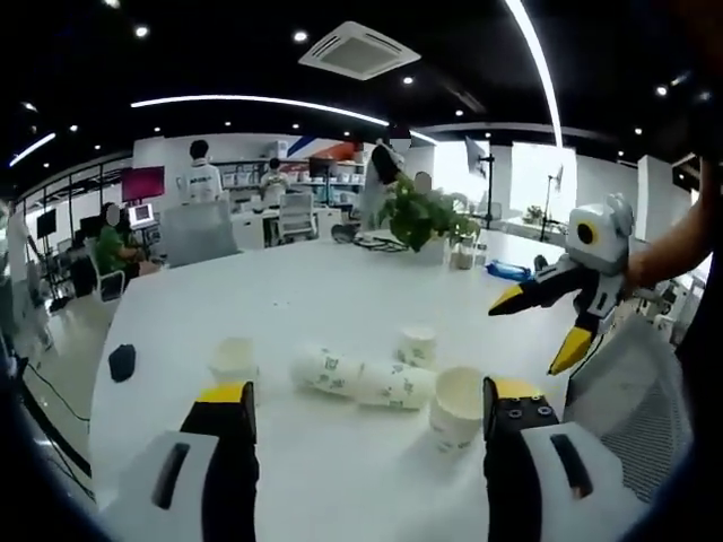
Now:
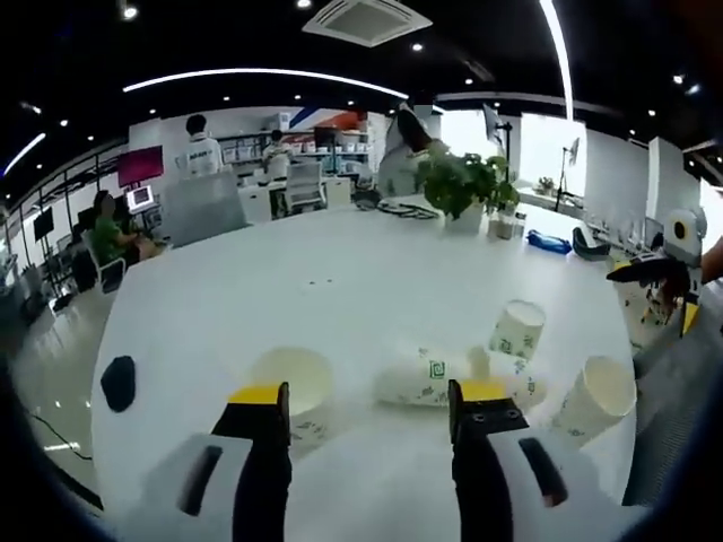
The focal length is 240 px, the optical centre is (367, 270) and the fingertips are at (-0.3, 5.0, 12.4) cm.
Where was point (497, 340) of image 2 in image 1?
[396, 350]
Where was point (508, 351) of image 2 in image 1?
[403, 360]
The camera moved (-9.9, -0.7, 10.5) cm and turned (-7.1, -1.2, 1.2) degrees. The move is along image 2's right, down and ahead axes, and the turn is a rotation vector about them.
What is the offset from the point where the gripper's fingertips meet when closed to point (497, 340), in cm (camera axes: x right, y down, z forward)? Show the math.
In image 1: (396, 350)
Lens distortion: too large to triangulate
Depth ≈ 24.0 cm
Right of the camera ≈ 15.1 cm
Down from the camera ≈ 8.1 cm
Offset = (right, down, depth) - fingertips = (15.1, 8.1, 24.0) - (-0.3, 5.0, 12.4) = (15.4, 3.1, 11.6) cm
Between the fingers? no
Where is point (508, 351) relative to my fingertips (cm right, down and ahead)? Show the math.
In image 1: (403, 360)
Lens distortion: too large to triangulate
Depth ≈ 22.4 cm
Right of the camera ≈ 15.9 cm
Down from the camera ≈ 9.1 cm
Offset = (right, down, depth) - fingertips = (15.9, 9.1, 22.4) - (-0.3, 5.0, 12.4) = (16.2, 4.1, 10.0) cm
Between the fingers? no
